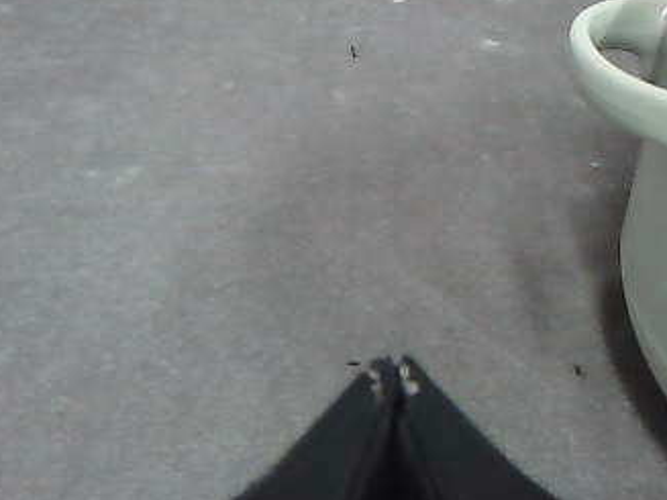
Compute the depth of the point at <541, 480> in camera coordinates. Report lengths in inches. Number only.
10.6
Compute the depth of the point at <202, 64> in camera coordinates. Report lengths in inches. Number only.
19.8
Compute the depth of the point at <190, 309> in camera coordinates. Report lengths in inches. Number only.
13.3
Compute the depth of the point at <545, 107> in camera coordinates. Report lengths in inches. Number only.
17.7
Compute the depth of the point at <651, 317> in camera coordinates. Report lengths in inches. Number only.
10.3
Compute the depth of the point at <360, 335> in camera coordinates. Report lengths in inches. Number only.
12.7
